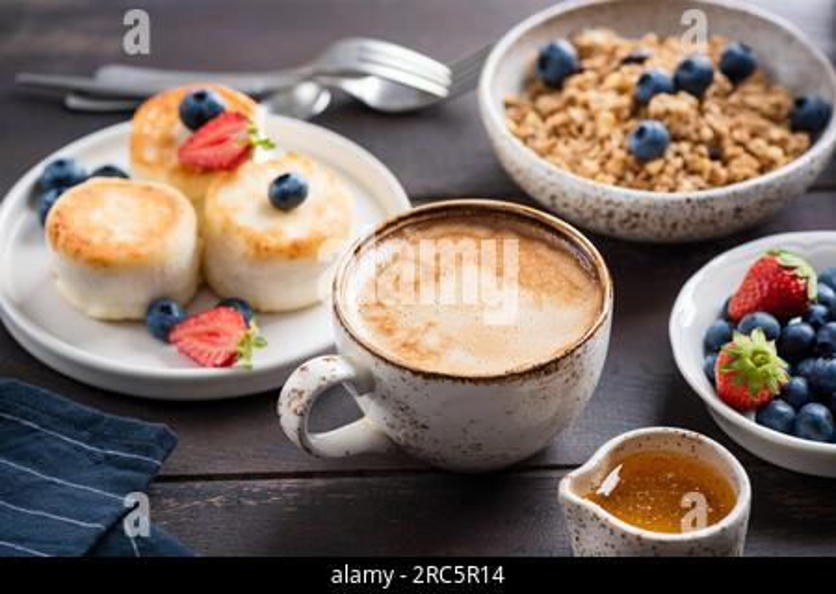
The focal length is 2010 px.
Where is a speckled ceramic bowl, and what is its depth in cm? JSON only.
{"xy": [641, 541], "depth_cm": 67.9}
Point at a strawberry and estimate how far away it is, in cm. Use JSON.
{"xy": [222, 143], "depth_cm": 85.8}
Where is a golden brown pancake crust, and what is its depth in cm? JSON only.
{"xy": [116, 221], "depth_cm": 82.5}
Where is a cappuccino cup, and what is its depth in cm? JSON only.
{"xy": [457, 338], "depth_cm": 73.0}
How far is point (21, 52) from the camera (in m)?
1.017
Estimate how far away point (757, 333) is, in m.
0.758
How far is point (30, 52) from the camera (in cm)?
101.7
